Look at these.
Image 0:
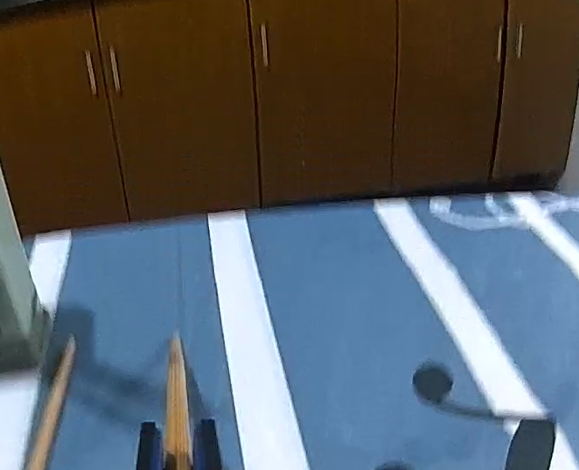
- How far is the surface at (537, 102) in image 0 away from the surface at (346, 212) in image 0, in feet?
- 5.0ft.
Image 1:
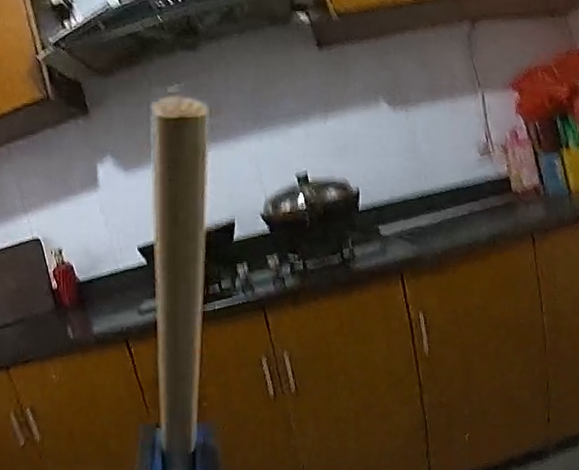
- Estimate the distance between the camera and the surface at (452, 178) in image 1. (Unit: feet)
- 6.4ft.
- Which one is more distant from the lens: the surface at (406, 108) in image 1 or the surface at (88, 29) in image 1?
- The surface at (406, 108) in image 1.
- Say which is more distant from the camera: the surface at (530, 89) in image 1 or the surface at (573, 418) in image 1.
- The surface at (530, 89) in image 1.
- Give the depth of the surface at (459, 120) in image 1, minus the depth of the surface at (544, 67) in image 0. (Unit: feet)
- 1.2ft.
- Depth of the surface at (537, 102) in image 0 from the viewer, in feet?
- 5.4ft.
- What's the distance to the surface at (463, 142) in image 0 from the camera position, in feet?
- 5.4ft.
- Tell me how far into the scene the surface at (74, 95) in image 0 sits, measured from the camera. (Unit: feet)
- 4.1ft.
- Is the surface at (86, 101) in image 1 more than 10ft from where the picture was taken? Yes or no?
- No.
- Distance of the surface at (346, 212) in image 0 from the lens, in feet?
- 1.4ft.
